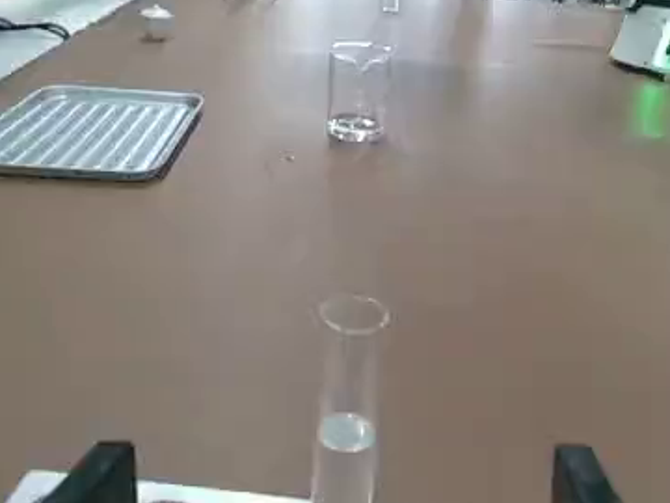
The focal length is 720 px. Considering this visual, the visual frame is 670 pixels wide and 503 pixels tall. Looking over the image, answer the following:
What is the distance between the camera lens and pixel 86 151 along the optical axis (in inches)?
28.89

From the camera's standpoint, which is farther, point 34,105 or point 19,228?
point 34,105

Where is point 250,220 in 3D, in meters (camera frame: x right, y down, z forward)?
(-0.072, -0.027, 0.632)

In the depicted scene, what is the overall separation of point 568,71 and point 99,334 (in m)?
0.958

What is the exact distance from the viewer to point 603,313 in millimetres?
525

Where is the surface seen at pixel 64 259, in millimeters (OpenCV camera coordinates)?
(-202, 6, 556)

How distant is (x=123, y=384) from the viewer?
0.435m

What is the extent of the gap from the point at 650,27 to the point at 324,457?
121.3cm

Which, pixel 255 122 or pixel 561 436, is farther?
pixel 255 122

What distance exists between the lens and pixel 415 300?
0.532m

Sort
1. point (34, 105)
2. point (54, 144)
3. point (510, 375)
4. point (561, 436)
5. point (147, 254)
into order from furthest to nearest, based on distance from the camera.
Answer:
1. point (34, 105)
2. point (54, 144)
3. point (147, 254)
4. point (510, 375)
5. point (561, 436)

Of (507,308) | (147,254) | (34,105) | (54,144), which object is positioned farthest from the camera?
(34,105)

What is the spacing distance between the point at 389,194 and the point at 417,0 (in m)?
1.166

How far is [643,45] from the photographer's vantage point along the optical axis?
1210 millimetres

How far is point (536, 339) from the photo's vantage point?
493mm

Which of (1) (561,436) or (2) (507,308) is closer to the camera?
(1) (561,436)

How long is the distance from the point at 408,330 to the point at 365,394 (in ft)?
0.973

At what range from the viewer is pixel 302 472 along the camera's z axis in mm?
383

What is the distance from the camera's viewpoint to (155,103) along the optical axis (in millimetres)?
879

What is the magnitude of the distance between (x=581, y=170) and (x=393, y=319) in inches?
15.09

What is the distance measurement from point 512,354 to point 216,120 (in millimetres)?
508

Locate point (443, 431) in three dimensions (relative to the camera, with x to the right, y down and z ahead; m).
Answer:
(0.062, 0.102, 0.412)

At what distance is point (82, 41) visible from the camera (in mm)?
1145
